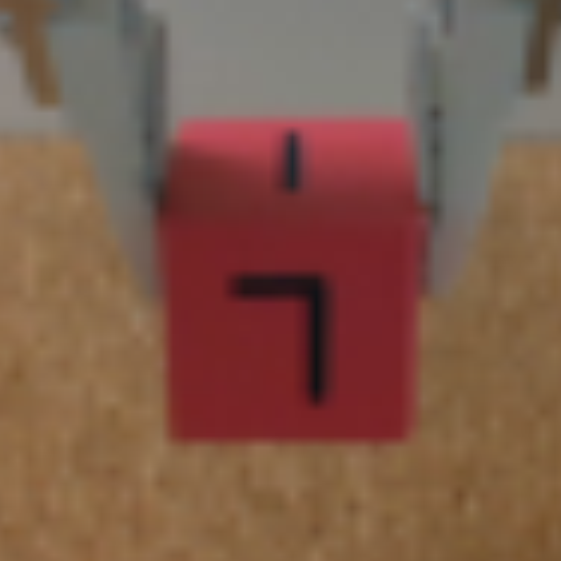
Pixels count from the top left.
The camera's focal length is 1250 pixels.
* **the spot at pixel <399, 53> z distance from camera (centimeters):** 39.4
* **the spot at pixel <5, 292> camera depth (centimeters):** 35.8
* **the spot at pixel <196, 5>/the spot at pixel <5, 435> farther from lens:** spot at pixel <196, 5>
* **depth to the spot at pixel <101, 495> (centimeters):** 30.7
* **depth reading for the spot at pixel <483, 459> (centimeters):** 31.3
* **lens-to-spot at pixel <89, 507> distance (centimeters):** 30.4
